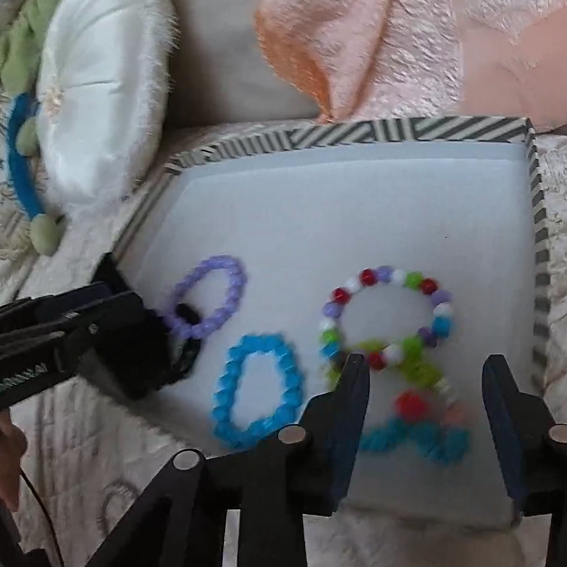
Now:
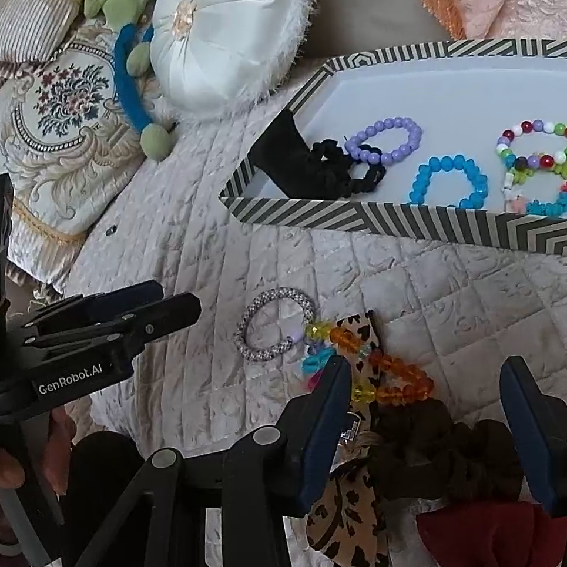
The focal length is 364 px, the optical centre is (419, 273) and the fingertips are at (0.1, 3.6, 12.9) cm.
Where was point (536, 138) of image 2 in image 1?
[376, 300]
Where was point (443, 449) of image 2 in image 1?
out of view
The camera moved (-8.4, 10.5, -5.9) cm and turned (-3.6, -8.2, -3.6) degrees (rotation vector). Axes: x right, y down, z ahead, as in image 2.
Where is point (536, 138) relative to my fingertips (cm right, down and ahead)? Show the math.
Match in image 1: (376, 300)
Lens distortion: too large to triangulate
Estimated depth ≈ 25.6 cm
Right of the camera ≈ 8.9 cm
Down from the camera ≈ -10.4 cm
Offset = (right, down, depth) - fingertips = (8.9, -10.4, 25.6) - (0.1, 3.6, 12.9) = (8.8, -14.0, 12.7) cm
Is that point where the fingertips would close? no
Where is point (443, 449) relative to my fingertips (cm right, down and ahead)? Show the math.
Match in image 1: out of view, so can't triangulate
Estimated depth ≈ 14.0 cm
Right of the camera ≈ 1.0 cm
Down from the camera ≈ 7.4 cm
Offset = (right, down, depth) - fingertips = (1.0, 7.4, 14.0) - (0.1, 3.6, 12.9) = (0.9, 3.8, 1.1) cm
Is that point where the fingertips would close? no
